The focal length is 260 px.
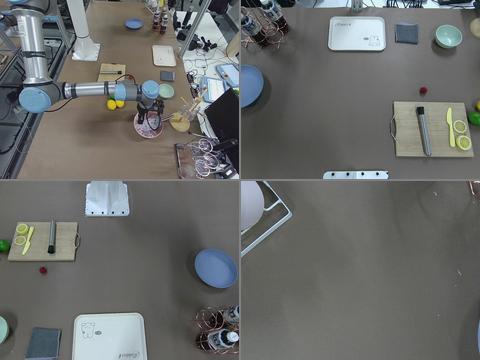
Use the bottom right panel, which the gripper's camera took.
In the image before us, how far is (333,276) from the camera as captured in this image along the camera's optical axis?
407 mm

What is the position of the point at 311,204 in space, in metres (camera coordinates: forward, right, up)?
(0.410, -0.079, 0.105)

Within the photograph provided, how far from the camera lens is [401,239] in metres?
0.409

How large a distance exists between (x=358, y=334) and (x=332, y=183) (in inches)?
9.49

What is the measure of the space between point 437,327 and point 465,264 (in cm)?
10.5

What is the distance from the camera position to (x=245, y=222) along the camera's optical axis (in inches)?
11.42

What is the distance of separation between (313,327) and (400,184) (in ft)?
0.858

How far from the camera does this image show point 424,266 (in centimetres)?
40.8

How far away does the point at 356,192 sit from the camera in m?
0.411

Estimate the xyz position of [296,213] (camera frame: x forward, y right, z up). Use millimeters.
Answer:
(410, -101, 91)

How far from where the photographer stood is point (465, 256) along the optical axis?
0.408 m

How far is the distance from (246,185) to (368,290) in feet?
0.733

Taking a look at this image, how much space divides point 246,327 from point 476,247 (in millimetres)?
379

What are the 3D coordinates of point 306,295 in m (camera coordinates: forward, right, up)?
(0.406, -0.085, -0.039)

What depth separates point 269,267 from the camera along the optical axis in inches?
16.05

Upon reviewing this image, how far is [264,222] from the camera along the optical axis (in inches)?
16.11

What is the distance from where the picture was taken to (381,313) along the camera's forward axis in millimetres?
405

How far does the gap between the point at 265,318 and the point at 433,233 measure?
29.5 cm
